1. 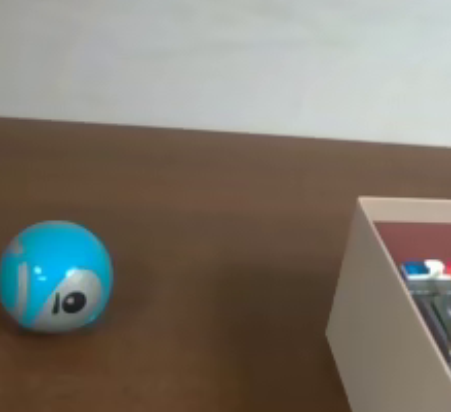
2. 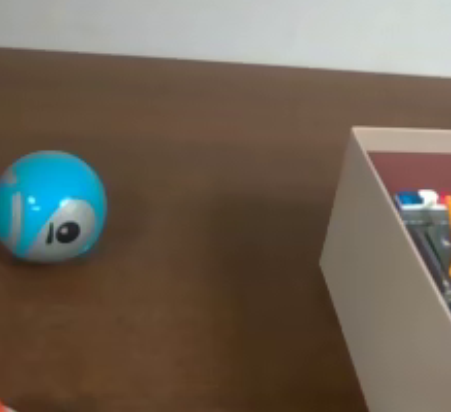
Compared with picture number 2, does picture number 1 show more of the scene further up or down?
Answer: up
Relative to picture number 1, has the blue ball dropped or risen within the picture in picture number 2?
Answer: risen
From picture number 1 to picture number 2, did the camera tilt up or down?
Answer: down
